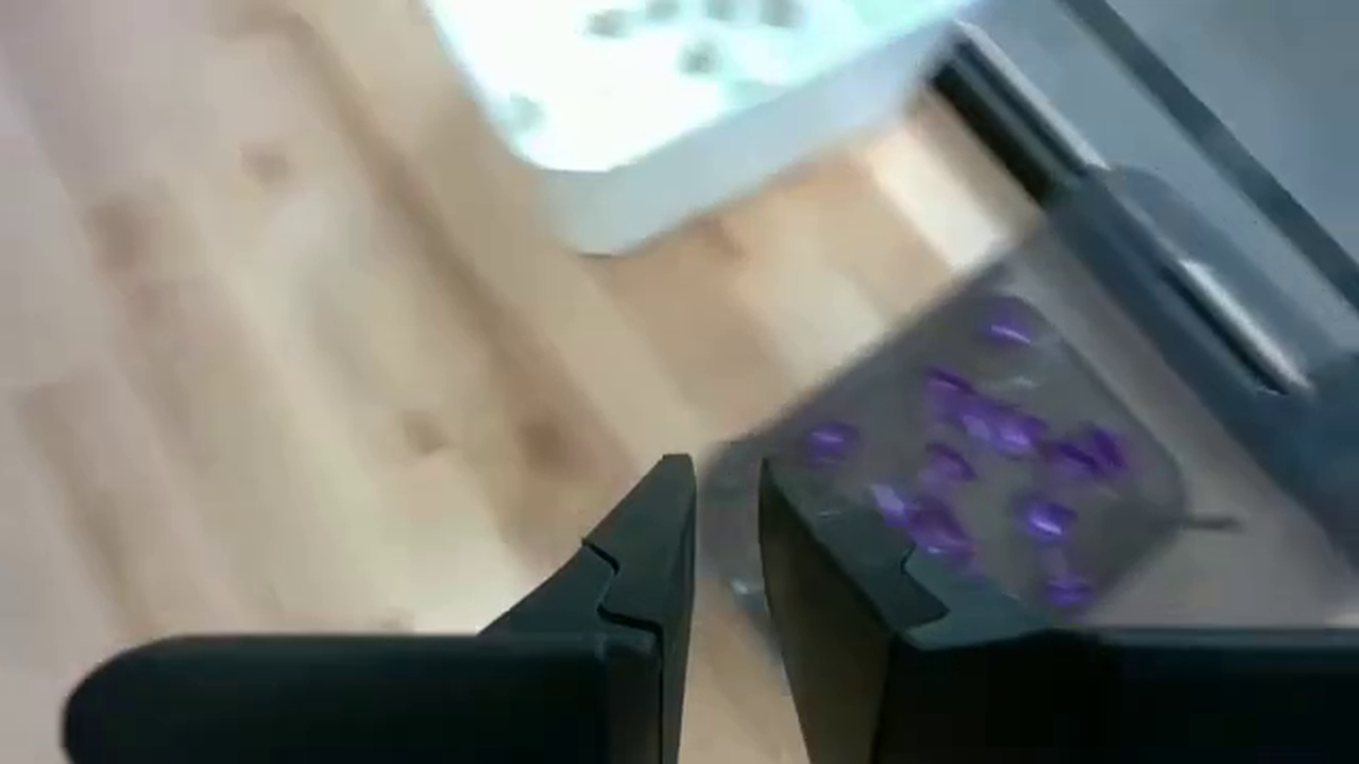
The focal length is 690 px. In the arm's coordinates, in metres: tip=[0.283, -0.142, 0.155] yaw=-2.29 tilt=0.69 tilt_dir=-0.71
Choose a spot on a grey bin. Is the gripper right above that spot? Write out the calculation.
Grey bin: at (1020, 459)
Spot straight below the gripper: (705, 561)
Offset right in the image ≈ 0.125 m
Offset up in the image ≈ 0.040 m
Image right, in the arm's axes = (cos(yaw), sin(yaw)) = (cos(-2.29), sin(-2.29)) = (-0.659, -0.752)
Image up, in the arm's axes = (-sin(yaw), cos(yaw)) = (0.752, -0.659)
Move = offset right × image right + offset up × image up = 0.125 × (-0.659, -0.752) + 0.040 × (0.752, -0.659) = (-0.052, -0.120) m
Goal = tip + move = (0.283, -0.142) + (-0.052, -0.120) = (0.231, -0.262) m
Length of the move = √((-0.052)² + (-0.120)²) = 0.131 m
Lined up (within 0.02 m)? 0.131 ≥ 0.02, so no
